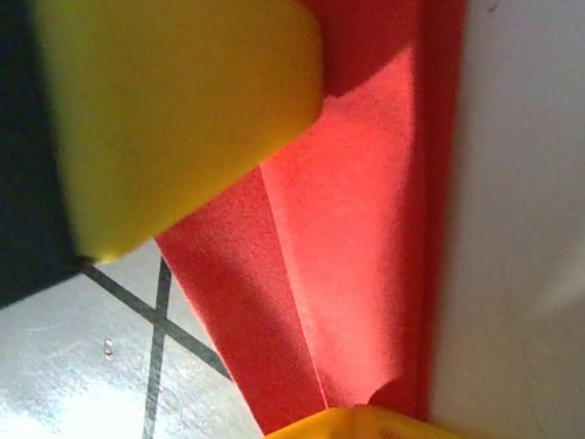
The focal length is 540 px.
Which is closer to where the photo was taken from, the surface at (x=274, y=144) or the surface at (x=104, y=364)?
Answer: The surface at (x=274, y=144).
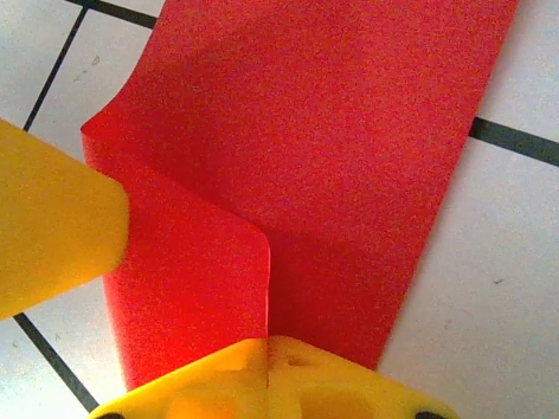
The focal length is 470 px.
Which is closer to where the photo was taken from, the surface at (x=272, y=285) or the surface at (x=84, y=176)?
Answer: The surface at (x=84, y=176).
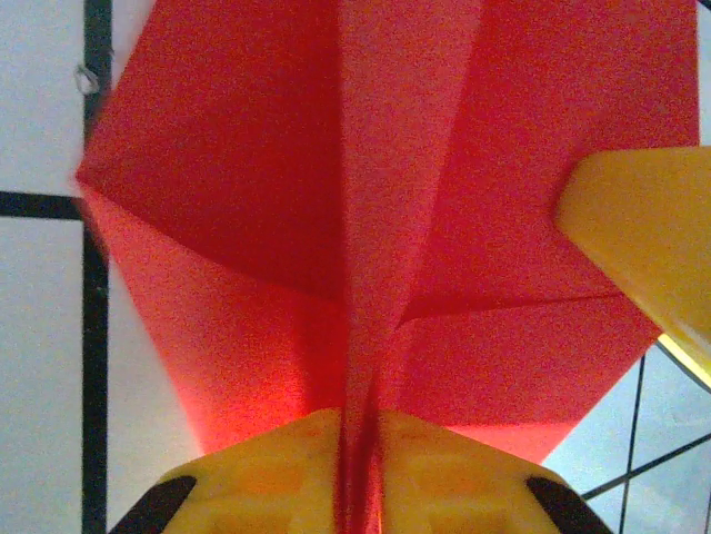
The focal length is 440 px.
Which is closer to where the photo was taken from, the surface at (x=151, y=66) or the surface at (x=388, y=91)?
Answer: The surface at (x=151, y=66).
